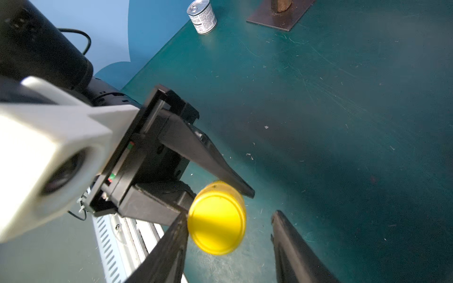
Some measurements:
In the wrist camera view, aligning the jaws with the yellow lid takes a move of 0.6 centimeters to the left and 1.1 centimeters up.
